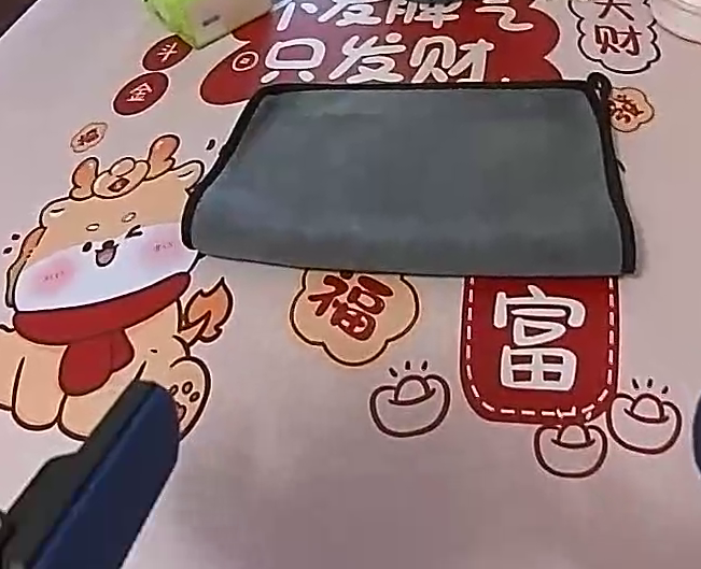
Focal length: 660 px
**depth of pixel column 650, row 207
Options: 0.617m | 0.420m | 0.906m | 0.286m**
0.420m

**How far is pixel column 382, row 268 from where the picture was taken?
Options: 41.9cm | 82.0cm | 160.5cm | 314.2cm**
41.9cm

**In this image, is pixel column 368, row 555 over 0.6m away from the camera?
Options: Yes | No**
No

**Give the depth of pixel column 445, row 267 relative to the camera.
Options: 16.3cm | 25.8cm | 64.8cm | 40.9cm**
40.9cm

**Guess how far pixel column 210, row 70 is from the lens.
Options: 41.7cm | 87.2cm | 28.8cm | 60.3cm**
60.3cm

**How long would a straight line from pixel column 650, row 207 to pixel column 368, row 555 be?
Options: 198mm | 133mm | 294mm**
294mm

